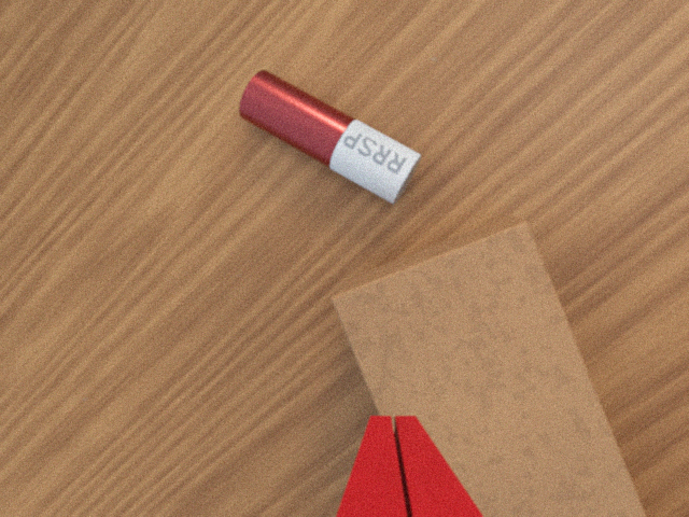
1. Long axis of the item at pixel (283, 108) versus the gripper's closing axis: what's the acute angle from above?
29°
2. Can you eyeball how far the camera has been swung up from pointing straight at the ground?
14°
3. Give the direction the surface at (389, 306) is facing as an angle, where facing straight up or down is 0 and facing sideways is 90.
0°
